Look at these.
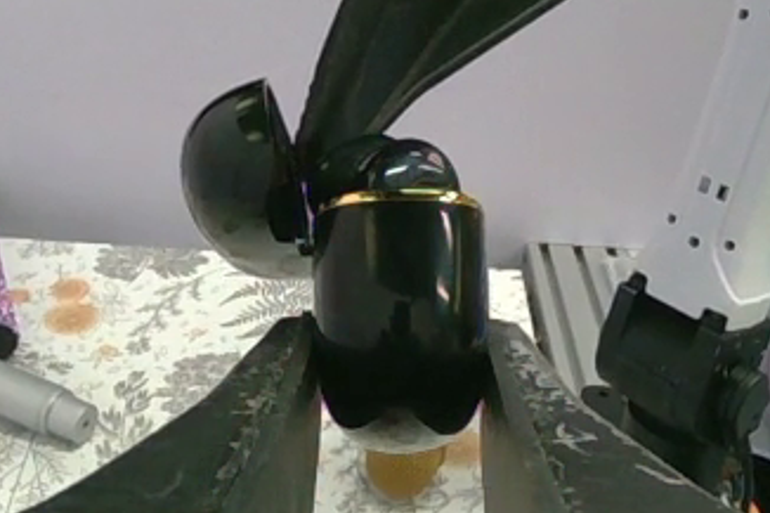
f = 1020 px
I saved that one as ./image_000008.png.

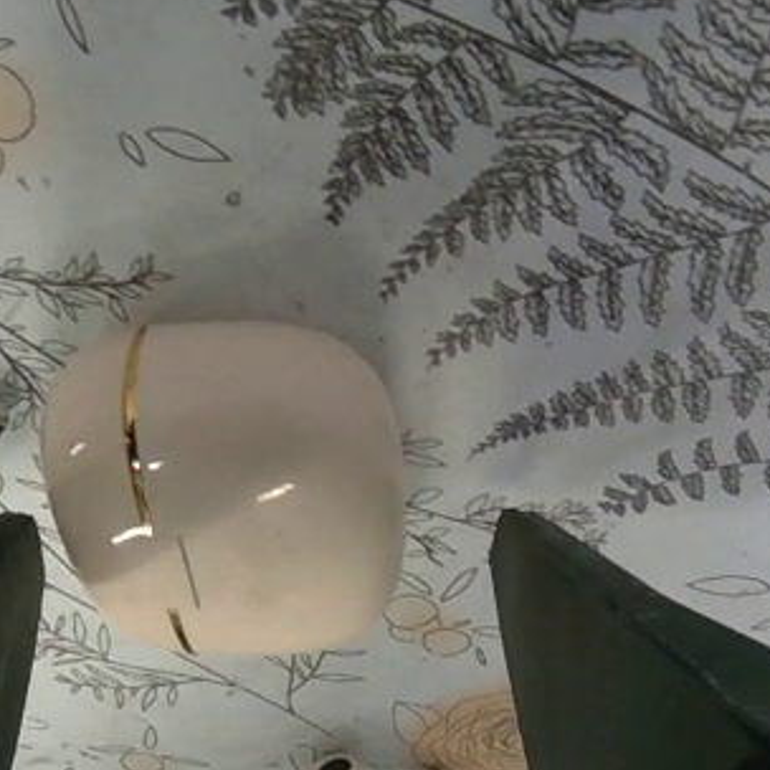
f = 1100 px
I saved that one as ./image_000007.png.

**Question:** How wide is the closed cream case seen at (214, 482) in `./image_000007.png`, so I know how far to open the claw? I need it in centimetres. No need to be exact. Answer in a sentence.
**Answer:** The closed cream case seen at (214, 482) in `./image_000007.png` is roughly 4 cm across.

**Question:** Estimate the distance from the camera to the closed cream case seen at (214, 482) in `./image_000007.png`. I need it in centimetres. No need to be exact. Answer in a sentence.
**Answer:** From where the picture was taken, the closed cream case seen at (214, 482) in `./image_000007.png` is about 12 cm away.

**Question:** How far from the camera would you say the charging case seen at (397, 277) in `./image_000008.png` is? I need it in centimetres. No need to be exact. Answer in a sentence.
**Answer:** The camera sees the charging case seen at (397, 277) in `./image_000008.png` at a depth of 12 cm.

